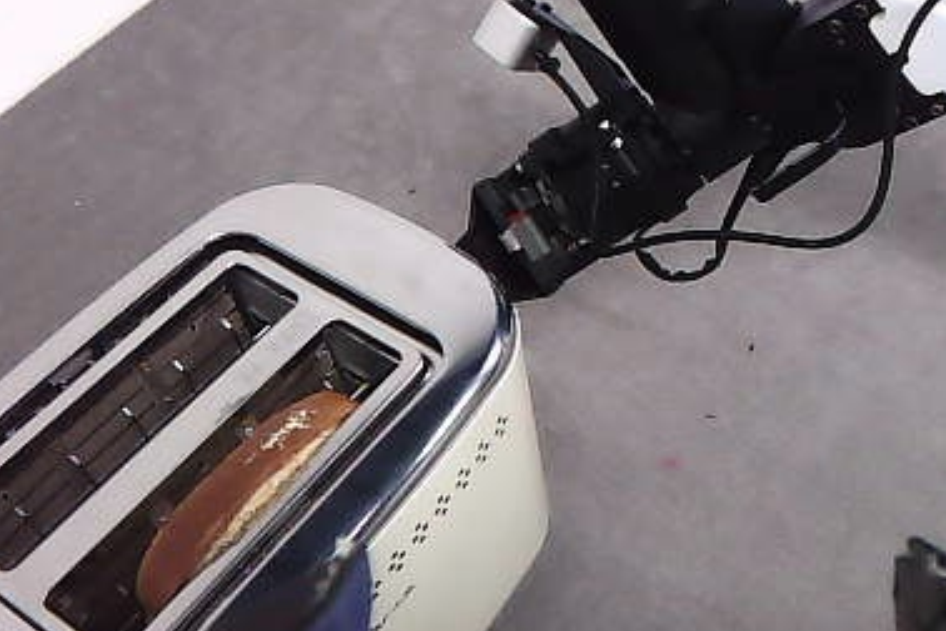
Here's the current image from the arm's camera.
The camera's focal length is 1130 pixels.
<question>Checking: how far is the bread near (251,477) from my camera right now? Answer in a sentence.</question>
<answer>The bread near (251,477) is at a depth of 0.401 metres.</answer>
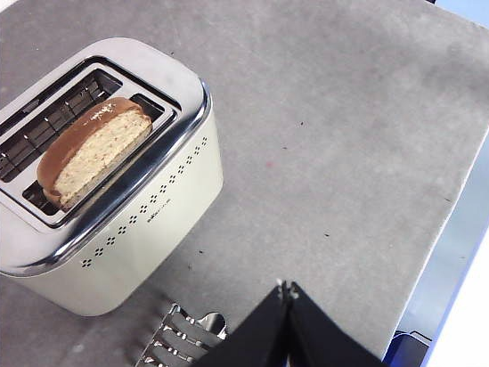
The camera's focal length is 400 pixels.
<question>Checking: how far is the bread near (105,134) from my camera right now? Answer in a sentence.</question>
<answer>The bread near (105,134) is at a depth of 0.314 metres.</answer>
